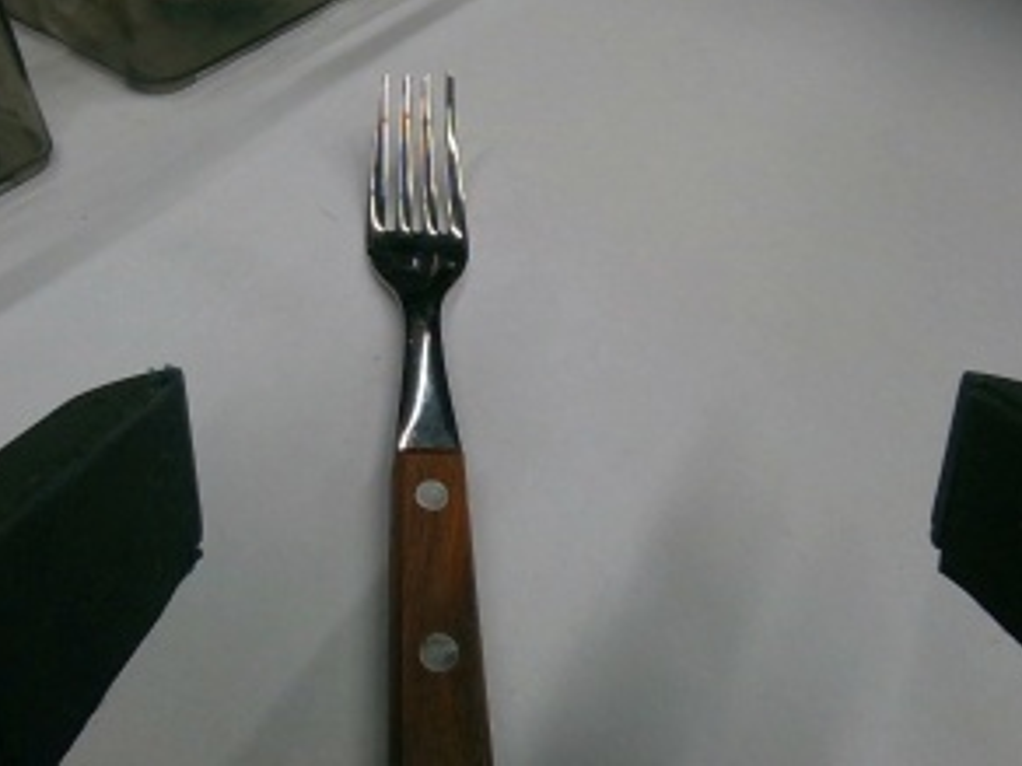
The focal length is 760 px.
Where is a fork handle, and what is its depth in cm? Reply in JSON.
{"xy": [439, 701], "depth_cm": 11.3}
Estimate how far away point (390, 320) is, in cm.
17.0
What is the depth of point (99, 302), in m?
0.162
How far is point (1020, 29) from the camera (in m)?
0.315
